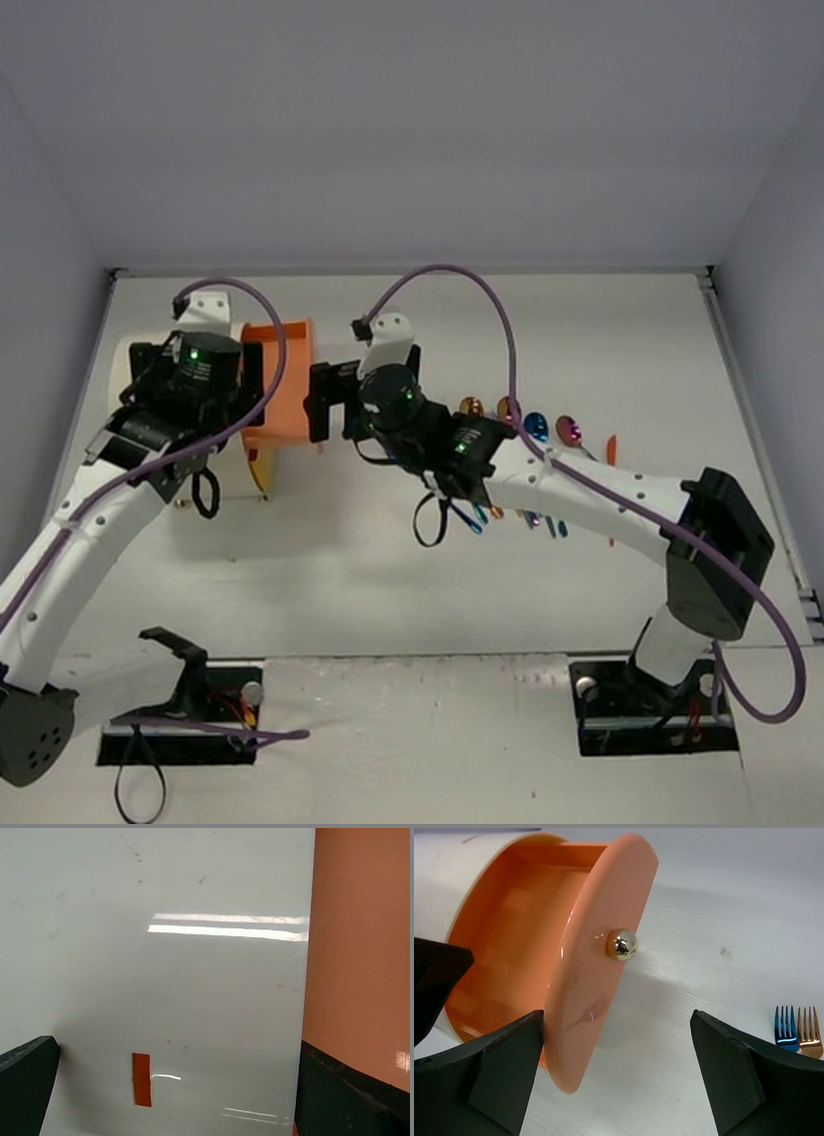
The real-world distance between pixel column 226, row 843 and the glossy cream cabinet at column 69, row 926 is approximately six centimetres.
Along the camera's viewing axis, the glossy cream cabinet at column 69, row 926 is fourteen centimetres out.
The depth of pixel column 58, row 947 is fourteen centimetres.
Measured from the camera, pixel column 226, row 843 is fourteen centimetres away.
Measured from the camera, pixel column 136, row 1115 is fourteen centimetres away.
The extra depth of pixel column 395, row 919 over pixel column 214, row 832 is five centimetres.
